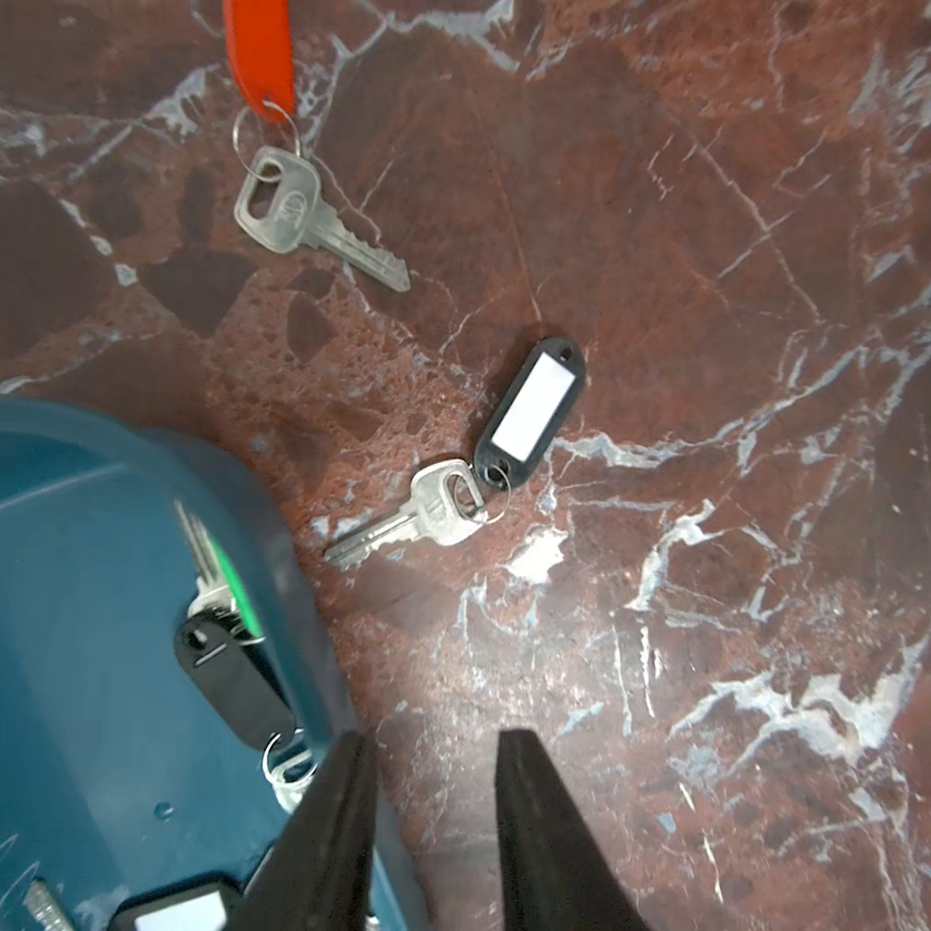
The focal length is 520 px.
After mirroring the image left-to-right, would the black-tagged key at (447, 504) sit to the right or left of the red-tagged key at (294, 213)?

Left.

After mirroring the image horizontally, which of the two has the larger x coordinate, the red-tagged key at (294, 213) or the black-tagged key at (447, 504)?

The red-tagged key.

